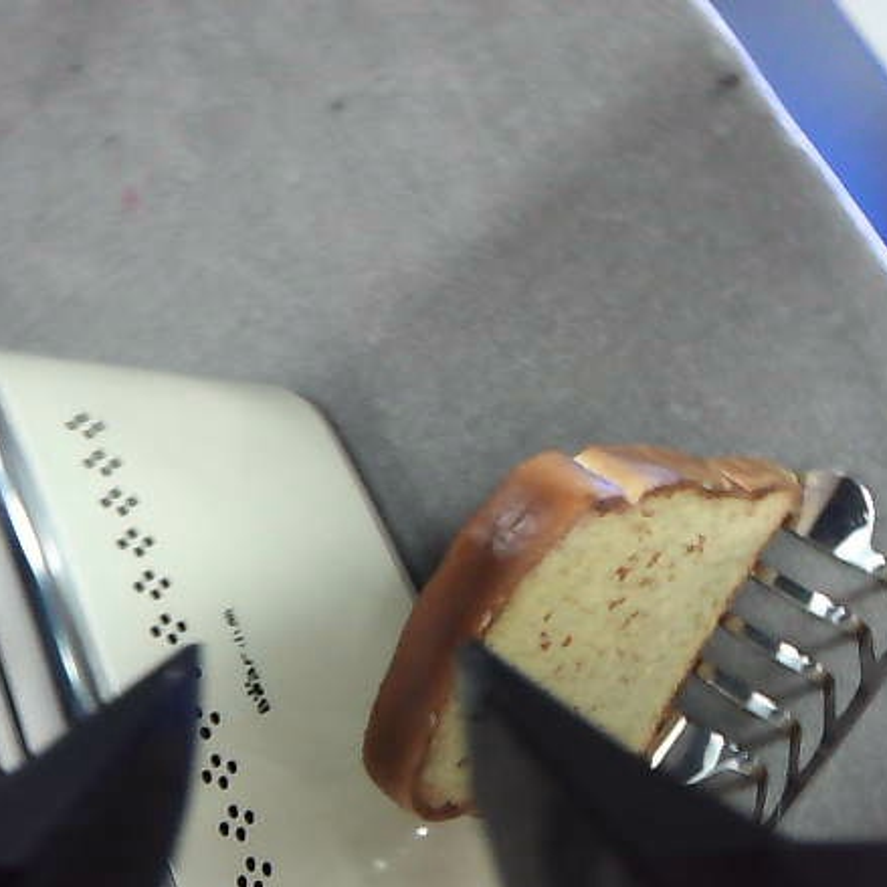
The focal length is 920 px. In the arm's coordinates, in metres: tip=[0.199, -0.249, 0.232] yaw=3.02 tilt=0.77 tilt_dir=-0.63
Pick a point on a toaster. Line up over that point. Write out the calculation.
Toaster: pixel (217, 609)
Where the gripper would land: (790, 567)
Error right in the picture ≈ -0.120 m
Error up in the picture ≈ -0.008 m
Picture right, in the arm's axes = (cos(yaw), sin(yaw)) = (cos(3.02), sin(3.02)) = (-0.993, 0.121)
Picture up, in the arm's axes = (-sin(yaw), cos(yaw)) = (-0.121, -0.993)
Move = error right * picture right + error up * picture up = -0.120 * (-0.993, 0.121) + (-0.008) * (-0.121, -0.993) = (0.120, -0.007) m
New position = tip + move = (0.199, -0.249) + (0.120, -0.007) = (0.319, -0.256) m
Distance to move = sqrt(0.120^2 + (-0.007)^2) = 0.120 m
Lined up before the move (within 0.02 m)? 0.120 >= 0.02, so no
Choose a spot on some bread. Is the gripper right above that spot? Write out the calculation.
Bread: pixel (588, 609)
Where the gripper would land: (790, 567)
Error right in the picture ≈ -0.021 m
Error up in the picture ≈ -0.004 m
Picture right, in the arm's axes = (cos(yaw), sin(yaw)) = (cos(3.02), sin(3.02)) = (-0.993, 0.121)
Picture up, in the arm's axes = (-sin(yaw), cos(yaw)) = (-0.121, -0.993)
Move = error right * picture right + error up * picture up = -0.021 * (-0.993, 0.121) + (-0.004) * (-0.121, -0.993) = (0.021, 0.001) m
New position = tip + move = (0.199, -0.249) + (0.021, 0.001) = (0.220, -0.248) m
Distance to move = sqrt(0.021^2 + 0.001^2) = 0.021 m
Lined up (within 0.02 m)? 0.021 >= 0.02, so no
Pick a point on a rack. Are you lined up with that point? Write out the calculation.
Rack: pixel (811, 647)
Where the gripper would land: (790, 567)
Error right in the picture ≈ 0.006 m
Error up in the picture ≈ -0.025 m
Picture right, in the arm's axes = (cos(yaw), sin(yaw)) = (cos(3.02), sin(3.02)) = (-0.993, 0.121)
Picture up, in the arm's axes = (-sin(yaw), cos(yaw)) = (-0.121, -0.993)
Move = error right * picture right + error up * picture up = 0.006 * (-0.993, 0.121) + (-0.025) * (-0.121, -0.993) = (-0.003, 0.026) m
New position = tip + move = (0.199, -0.249) + (-0.003, 0.026) = (0.196, -0.223) m
Distance to move = sqrt((-0.003)^2 + 0.026^2) = 0.026 m
Lined up (within 0.02 m)? 0.026 >= 0.02, so no
